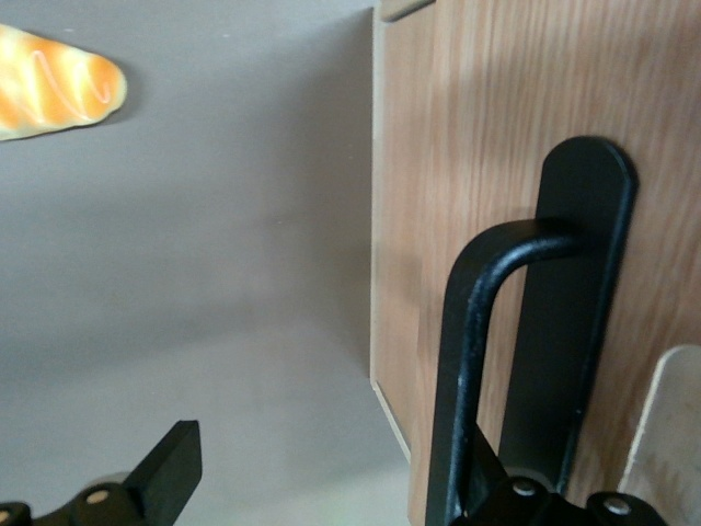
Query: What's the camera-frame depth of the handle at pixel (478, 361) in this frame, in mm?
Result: 118 millimeters, roughly.
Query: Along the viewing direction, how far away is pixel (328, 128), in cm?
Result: Estimated at 33.5 centimeters.
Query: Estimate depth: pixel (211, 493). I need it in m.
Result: Maybe 0.432 meters.
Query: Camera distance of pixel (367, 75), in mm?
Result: Depth: 329 millimeters.
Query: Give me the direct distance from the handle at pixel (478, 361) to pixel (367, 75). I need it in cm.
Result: It's about 27.7 centimeters.
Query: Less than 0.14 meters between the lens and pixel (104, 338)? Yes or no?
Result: no
